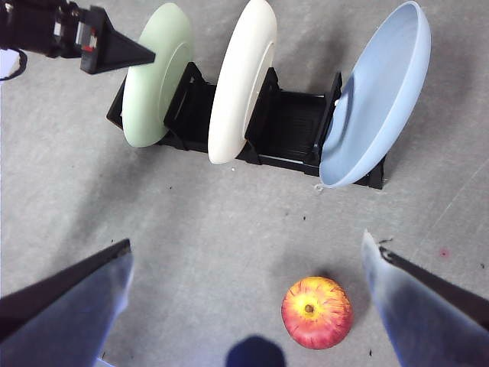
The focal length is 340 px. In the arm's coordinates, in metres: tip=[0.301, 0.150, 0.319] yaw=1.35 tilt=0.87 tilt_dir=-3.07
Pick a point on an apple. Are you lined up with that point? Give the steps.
Apple: at (317, 312)
Spot straight below the gripper: (326, 312)
Offset right in the picture ≈ -0.008 m
Offset up in the picture ≈ 0.000 m
Picture right, in the arm's axes = (cos(yaw), sin(yaw)) = (cos(1.35), sin(1.35)) = (0.219, 0.976)
Picture up, in the arm's axes = (-sin(yaw), cos(yaw)) = (-0.976, 0.219)
Move = offset right × picture right + offset up × picture up = -0.008 × (0.219, 0.976) + 0.000 × (-0.976, 0.219) = (-0.002, -0.008) m
Goal = tip + move = (0.301, 0.150) + (-0.002, -0.008) = (0.299, 0.142) m
Distance to move = √((-0.002)² + (-0.008)²) = 0.008 m
Lined up (within 0.02 m)? 0.008 < 0.02, so yes
